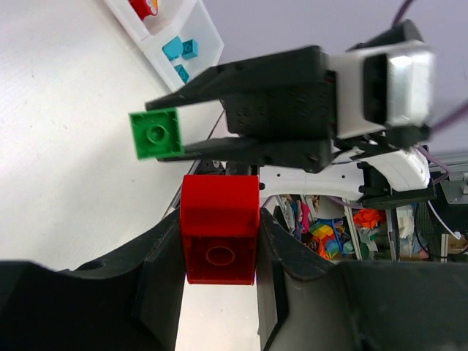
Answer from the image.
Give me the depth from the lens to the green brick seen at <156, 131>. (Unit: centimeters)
Approximately 19.2 centimeters.
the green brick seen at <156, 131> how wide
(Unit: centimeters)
3.0 centimeters
